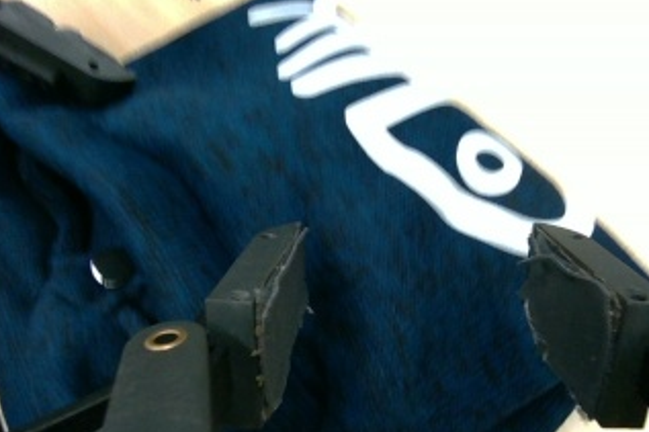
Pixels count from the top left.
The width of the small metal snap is 0.011 m.
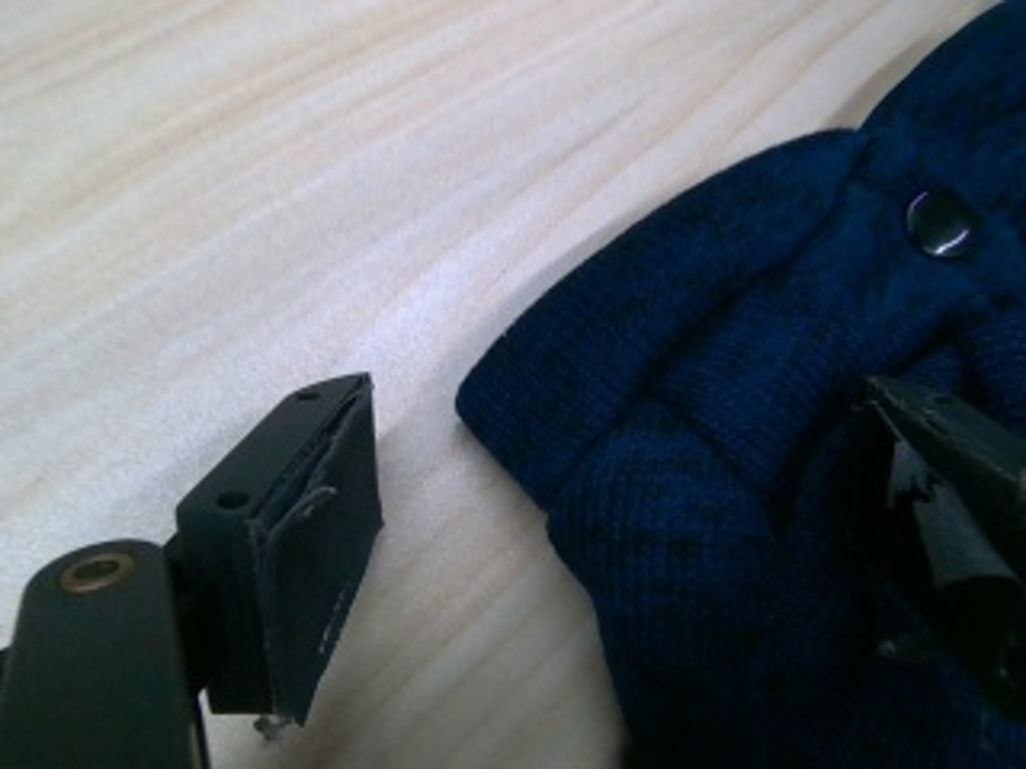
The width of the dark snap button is 0.010 m.
